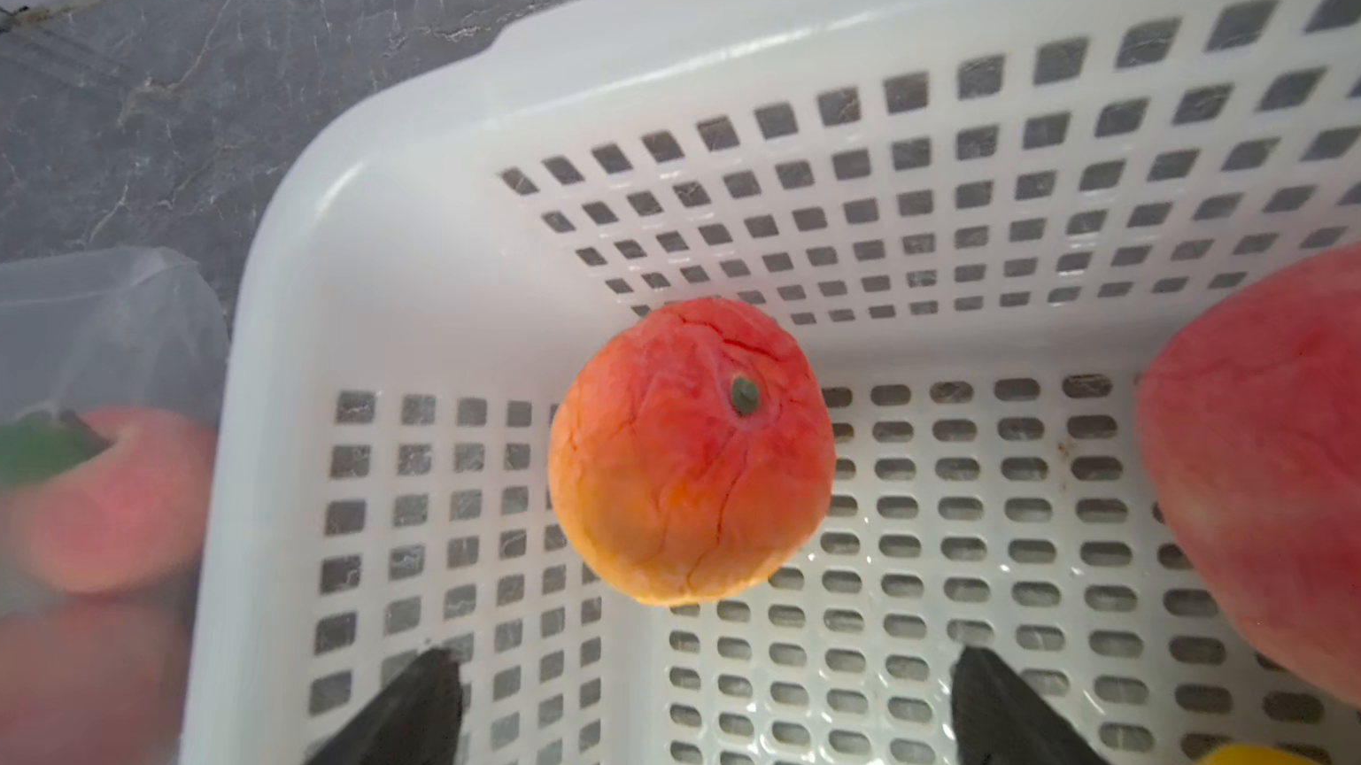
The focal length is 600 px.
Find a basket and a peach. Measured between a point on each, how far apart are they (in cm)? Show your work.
Basket: at (673, 60), depth ≈ 9.0 cm
Peach: at (689, 446), depth ≈ 11.5 cm
Offset across the image ≈ 5.8 cm
Depth offset = 11.5 − 9.0 = 2.5 cm
Straight-line distance = √(offset across the image² + depth offset²) = √(5.8² + 2.5²) = 6.3 cm
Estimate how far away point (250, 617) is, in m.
0.110
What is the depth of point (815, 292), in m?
0.147
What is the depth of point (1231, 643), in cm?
13.3
